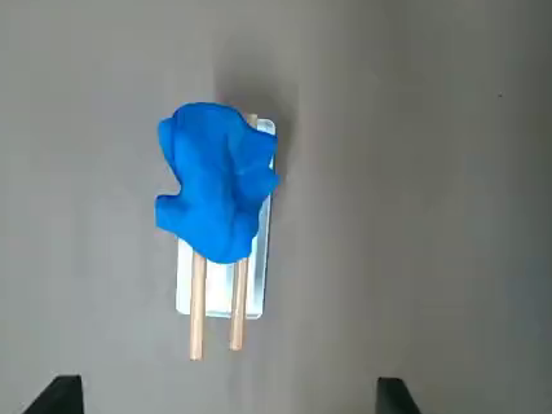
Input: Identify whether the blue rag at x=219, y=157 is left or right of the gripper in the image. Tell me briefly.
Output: The answer is left.
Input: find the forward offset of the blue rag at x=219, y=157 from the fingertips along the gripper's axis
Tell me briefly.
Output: About 281 millimeters, forward only.
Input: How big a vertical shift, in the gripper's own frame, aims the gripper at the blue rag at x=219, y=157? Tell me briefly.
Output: 72 millimeters up.
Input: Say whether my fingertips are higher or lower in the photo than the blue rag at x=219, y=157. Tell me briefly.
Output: The fingertips are lower in the photo.
